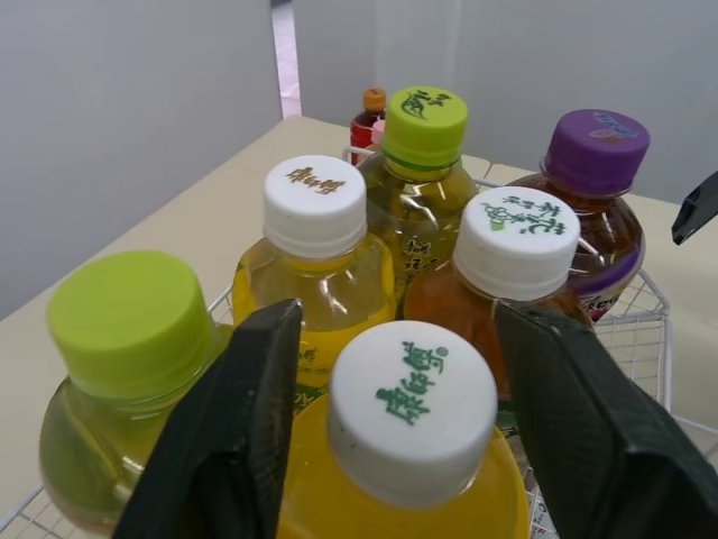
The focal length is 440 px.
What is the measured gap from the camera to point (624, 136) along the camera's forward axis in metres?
0.15

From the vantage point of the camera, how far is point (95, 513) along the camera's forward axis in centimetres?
10.8

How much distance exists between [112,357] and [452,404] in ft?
0.23

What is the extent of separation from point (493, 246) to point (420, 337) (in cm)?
3.8

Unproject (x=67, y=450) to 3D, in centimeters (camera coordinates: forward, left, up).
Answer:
(11.5, 7.8, -4.8)

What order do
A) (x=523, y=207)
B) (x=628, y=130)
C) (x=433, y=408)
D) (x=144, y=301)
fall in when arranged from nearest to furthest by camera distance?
(x=433, y=408) → (x=144, y=301) → (x=523, y=207) → (x=628, y=130)

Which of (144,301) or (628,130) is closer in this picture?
(144,301)

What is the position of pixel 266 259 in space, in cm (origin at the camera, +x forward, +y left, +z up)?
(14.4, 3.1, 0.4)

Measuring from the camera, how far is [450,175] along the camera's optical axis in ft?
0.62

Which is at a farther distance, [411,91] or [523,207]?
[411,91]

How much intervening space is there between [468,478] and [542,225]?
0.229ft

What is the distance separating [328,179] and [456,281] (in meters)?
0.05

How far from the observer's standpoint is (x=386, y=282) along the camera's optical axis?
0.16 m

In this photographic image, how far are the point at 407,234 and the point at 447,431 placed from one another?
12.7 cm

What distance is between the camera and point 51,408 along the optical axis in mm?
125

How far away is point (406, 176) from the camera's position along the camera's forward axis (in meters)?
0.18

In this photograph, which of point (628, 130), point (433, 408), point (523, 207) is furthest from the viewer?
point (628, 130)

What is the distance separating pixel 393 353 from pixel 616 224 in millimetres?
135

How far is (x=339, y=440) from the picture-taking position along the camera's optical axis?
0.08 metres

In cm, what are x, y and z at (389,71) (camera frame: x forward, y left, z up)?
(84.1, -5.4, 38.2)

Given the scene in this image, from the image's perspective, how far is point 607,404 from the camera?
0.06 m

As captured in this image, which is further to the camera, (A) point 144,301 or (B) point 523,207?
(B) point 523,207

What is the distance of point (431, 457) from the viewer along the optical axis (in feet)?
0.23
